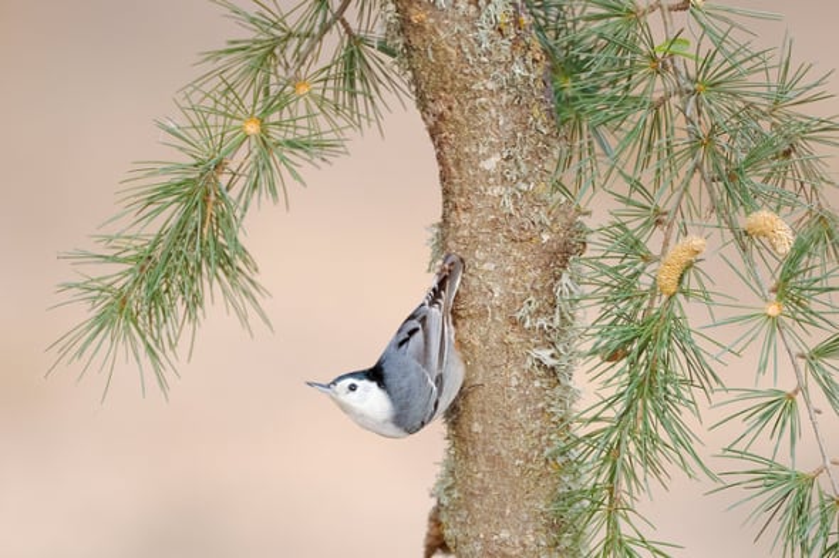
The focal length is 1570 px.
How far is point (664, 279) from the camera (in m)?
0.85
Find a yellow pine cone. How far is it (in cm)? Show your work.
Pixel: (679, 264)
Opposite edges: (659, 289), (697, 237)
Size in pixels = √((697 - 659)² + (289 - 237)²) = 64 px
True size ≈ 3.5 cm
Depth = focal length · true size / size in pixels = 1570 · 3.5 / 64 = 85.9 cm
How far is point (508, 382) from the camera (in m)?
0.96
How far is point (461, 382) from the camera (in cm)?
97.8
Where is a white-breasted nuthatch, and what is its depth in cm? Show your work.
Pixel: (408, 367)
Opposite edges: (367, 429), (462, 261)
Size in pixels = √((462 - 367)² + (429 - 261)²) = 193 px
True size ≈ 12.6 cm
Depth = focal length · true size / size in pixels = 1570 · 12.6 / 193 = 102.5 cm
